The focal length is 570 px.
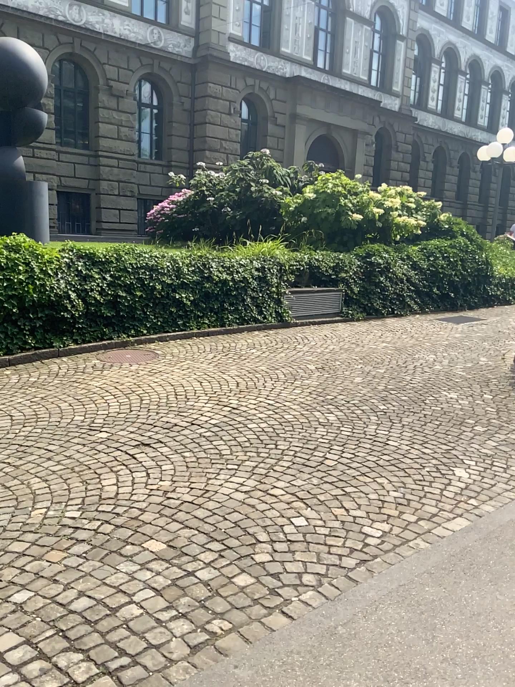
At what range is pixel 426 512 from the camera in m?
3.33

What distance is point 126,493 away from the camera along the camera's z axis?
3398 millimetres

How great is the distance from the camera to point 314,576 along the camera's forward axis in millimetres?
2566

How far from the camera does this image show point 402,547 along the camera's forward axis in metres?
2.89

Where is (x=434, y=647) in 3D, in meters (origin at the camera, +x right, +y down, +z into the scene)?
(0.66, 1.16, 2.12)

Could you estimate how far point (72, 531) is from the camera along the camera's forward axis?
114 inches

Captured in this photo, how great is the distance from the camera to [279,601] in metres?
2.37

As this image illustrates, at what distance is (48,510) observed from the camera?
3.17 m

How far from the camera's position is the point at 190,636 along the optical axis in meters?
2.11

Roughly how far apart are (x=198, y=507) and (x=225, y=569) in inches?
25.7

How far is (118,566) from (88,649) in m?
0.56

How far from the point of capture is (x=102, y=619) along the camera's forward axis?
2178 mm

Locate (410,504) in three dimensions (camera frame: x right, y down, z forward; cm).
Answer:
(92, 101, 341)

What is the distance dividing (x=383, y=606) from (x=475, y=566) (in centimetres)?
64

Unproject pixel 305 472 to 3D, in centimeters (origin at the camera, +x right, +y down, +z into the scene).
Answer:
(33, 91, 381)
